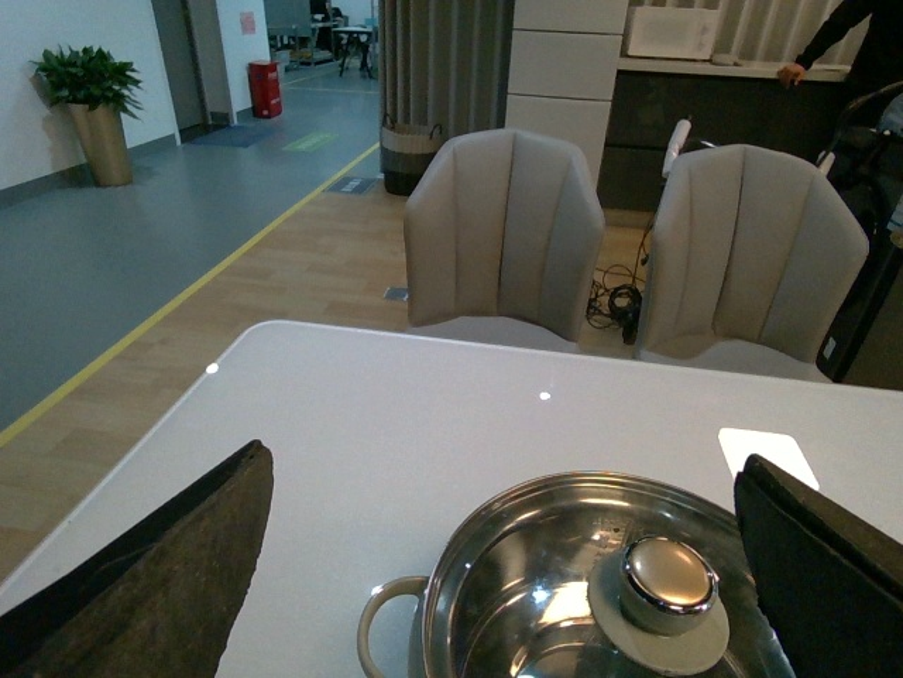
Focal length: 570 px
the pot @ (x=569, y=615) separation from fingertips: 35.6 cm.
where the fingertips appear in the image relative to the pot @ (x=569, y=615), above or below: Above.
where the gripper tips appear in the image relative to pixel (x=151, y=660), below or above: Above.
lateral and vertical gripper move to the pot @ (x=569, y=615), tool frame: Right 7.8 cm / down 29.9 cm.
